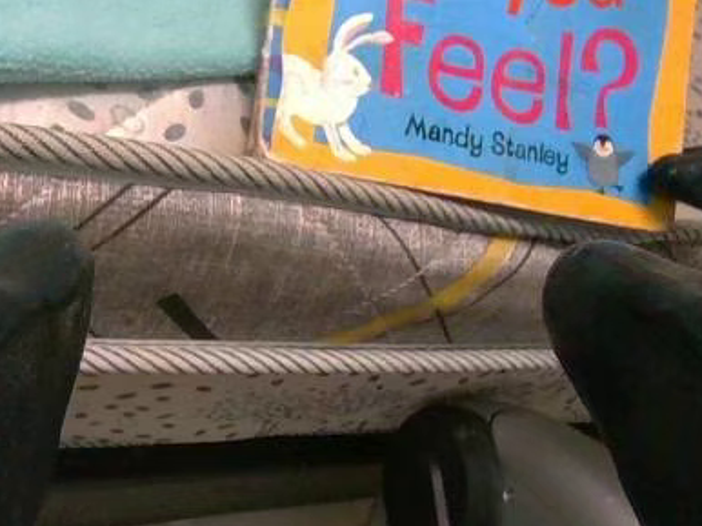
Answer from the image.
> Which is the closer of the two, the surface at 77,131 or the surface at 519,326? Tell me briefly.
Closer: the surface at 77,131
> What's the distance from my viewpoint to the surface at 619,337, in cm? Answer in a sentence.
Its depth is about 9.0 cm.
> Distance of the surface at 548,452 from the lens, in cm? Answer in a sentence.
The depth is 35.8 cm.
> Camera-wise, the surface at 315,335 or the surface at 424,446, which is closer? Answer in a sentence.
The surface at 315,335 is closer.
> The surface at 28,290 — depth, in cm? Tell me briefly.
About 7.4 cm.
